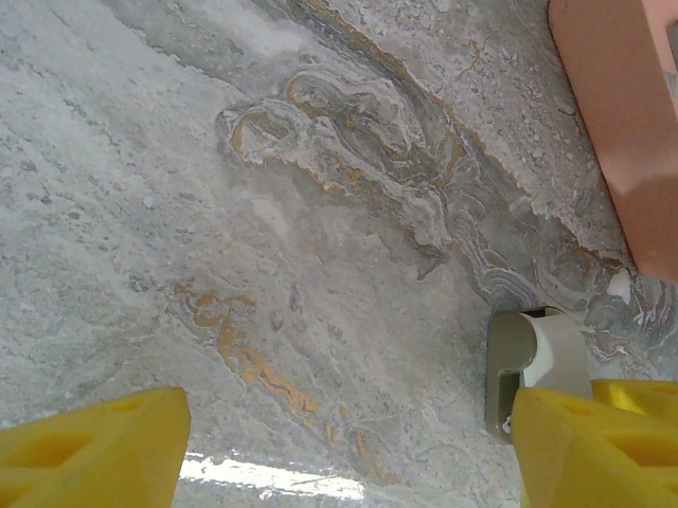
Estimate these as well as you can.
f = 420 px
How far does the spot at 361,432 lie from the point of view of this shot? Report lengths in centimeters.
roughly 17.0 centimeters
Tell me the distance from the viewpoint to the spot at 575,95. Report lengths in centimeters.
roughly 20.3 centimeters
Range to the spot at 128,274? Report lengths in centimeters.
roughly 13.1 centimeters
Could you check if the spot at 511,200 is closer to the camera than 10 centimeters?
no
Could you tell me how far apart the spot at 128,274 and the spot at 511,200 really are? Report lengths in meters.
roughly 0.162 meters
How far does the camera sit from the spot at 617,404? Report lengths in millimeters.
roughly 172 millimeters
